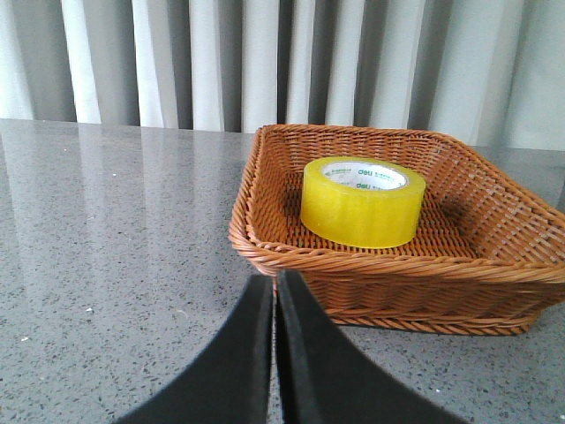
Any idea how wide the tape seen at x=362, y=202 is? (Unit: inches) Round it. Don't use digits. four inches
What distance separates the tape seen at x=362, y=202 from the camera? (Unit: inches) Round it. Don't use digits. fourteen inches
Between the tape seen at x=362, y=202 and the brown basket seen at x=481, y=268, how far is it? (Unit: inches) Round it. Don't use digits. five inches
From this vantage point, how far off is the brown basket seen at x=481, y=268? (Unit: inches) Round it. Don't use digits. ten inches
